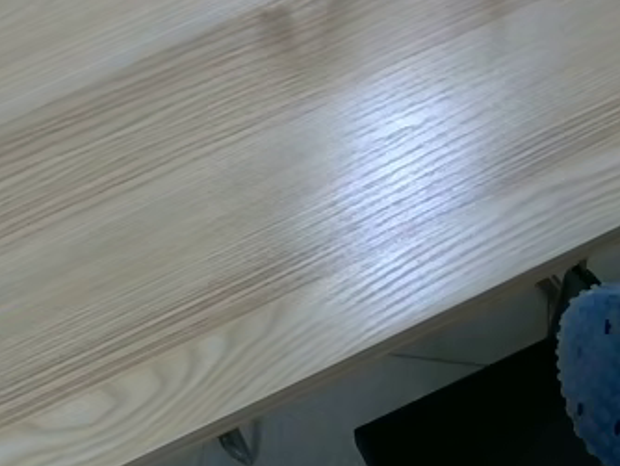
Question: Tell me the distance between the camera and the spot at pixel [381, 47]. Give it in m.
Answer: I'd estimate 0.378 m.

Question: What's the camera's distance to the spot at pixel [218, 331]? Give it in m.
Answer: The depth is 0.302 m.

Question: Looking at this photo, what's the depth of the spot at pixel [500, 88]? Give it in m.
Answer: 0.356 m or so.

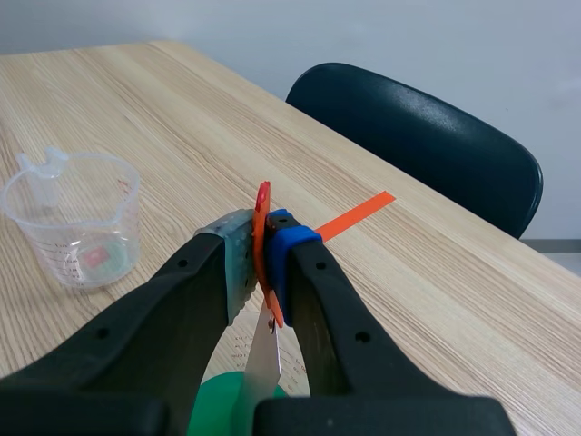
Question: Tell me the distance between the camera and the spot at pixel [480, 354]. Give it in m.
Answer: I'd estimate 0.303 m.

Question: What's the camera's distance to the spot at pixel [40, 199]? Give it in m.
Answer: The depth is 0.290 m.

Question: Looking at this photo, what's the depth of the spot at pixel [407, 127]? Give it in m.
Answer: 0.548 m or so.

